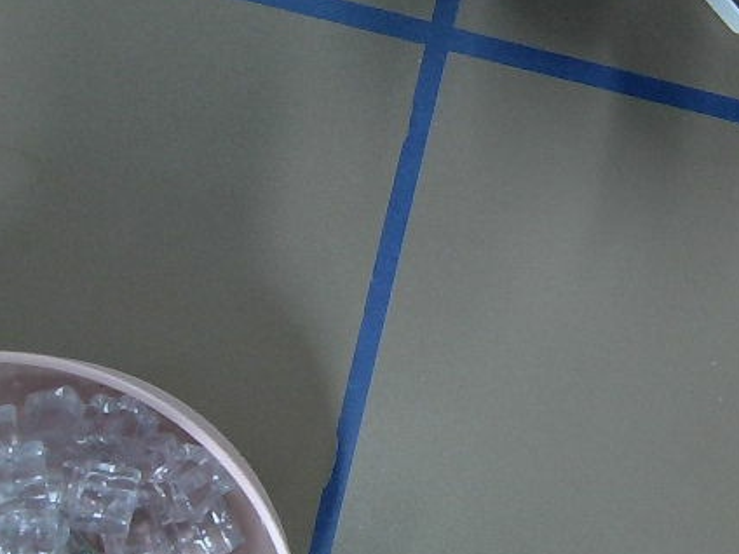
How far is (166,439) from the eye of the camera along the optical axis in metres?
0.344

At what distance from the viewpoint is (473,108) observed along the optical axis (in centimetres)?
35.8

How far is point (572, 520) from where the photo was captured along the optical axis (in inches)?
14.55

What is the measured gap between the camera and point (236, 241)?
0.362 metres

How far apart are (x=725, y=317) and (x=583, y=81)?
0.127 m

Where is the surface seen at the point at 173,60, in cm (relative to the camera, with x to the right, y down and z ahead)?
(-8.5, -9.4, 35.8)

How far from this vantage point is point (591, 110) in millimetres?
358

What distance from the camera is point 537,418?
36.7 cm

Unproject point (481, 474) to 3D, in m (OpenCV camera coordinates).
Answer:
(0.052, 0.092, 0.368)

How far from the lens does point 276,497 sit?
368 millimetres

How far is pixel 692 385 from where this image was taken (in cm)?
36.6

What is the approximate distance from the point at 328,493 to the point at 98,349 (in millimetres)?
122

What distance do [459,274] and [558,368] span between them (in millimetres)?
64

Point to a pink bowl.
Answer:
[67, 403]

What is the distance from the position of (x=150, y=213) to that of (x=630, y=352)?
0.225 m
